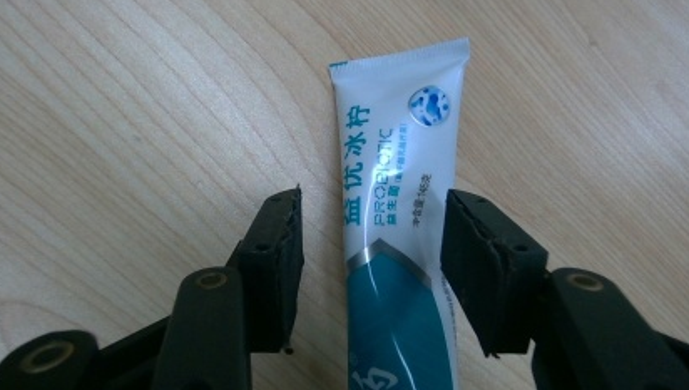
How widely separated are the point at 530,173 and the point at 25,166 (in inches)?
6.77

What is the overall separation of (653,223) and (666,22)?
0.305 feet

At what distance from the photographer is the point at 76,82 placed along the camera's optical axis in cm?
11.4

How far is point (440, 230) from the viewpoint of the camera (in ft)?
0.362

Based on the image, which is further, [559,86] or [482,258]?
[559,86]

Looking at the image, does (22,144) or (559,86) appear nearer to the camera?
(22,144)

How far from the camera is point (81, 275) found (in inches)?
4.22

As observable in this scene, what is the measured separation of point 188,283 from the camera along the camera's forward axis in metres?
0.065

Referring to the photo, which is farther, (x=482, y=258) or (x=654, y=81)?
(x=654, y=81)

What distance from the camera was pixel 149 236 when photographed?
0.369ft

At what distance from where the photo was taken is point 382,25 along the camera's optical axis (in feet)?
0.450

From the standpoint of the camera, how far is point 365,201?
10.5 cm

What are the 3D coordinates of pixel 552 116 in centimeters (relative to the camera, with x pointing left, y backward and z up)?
(-8.4, -14.7, 3.2)

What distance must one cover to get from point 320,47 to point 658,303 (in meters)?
0.166

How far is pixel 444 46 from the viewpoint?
0.380 feet

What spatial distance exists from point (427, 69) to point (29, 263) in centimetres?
13.2

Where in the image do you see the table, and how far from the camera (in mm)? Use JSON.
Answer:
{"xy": [114, 119], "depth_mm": 114}

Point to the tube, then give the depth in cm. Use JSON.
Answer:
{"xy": [395, 236], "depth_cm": 10.7}

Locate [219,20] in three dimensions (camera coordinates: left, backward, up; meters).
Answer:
(0.043, -0.125, 0.060)
